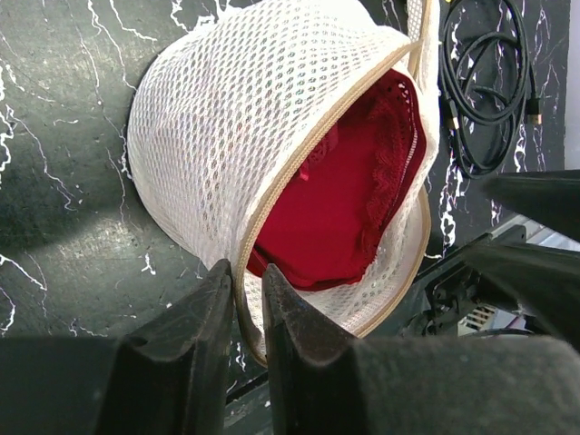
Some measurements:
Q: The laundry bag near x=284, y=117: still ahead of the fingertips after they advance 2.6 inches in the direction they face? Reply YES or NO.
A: NO
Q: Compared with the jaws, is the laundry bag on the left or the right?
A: right
